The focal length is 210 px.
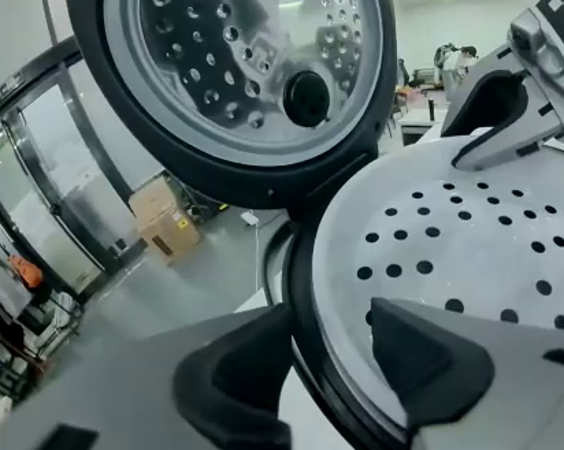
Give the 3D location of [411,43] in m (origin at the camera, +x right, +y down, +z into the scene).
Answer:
(3.231, -4.870, 3.505)

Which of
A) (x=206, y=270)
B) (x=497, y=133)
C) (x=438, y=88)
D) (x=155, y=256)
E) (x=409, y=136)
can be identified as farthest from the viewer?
(x=438, y=88)

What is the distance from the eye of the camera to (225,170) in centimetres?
13.0

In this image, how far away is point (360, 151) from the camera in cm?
18.2

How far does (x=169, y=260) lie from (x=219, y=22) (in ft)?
7.892

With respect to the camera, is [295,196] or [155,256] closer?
[295,196]

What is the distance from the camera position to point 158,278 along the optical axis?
2107mm

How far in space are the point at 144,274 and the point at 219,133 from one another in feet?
9.002

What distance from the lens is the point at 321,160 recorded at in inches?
6.37

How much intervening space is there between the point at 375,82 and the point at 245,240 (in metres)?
1.845

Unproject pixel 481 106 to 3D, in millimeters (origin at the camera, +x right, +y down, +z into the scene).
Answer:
(173, -104, 110)

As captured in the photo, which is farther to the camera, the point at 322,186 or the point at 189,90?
the point at 322,186

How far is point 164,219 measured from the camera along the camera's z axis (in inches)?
78.94

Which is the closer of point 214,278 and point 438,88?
point 214,278

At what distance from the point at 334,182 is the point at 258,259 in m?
1.532

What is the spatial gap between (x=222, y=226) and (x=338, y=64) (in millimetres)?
2288

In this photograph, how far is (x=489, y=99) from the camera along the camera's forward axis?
10.1 centimetres

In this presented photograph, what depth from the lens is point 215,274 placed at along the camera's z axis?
5.773 ft

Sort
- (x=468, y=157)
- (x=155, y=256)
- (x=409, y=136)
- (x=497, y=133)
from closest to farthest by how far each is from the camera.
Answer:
1. (x=497, y=133)
2. (x=468, y=157)
3. (x=409, y=136)
4. (x=155, y=256)

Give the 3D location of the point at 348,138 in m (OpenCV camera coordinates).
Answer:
(0.059, -0.080, 0.172)

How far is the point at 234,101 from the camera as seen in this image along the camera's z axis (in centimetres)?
12.8

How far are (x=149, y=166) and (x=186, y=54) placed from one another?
298.3 centimetres

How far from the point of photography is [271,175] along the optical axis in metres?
0.145
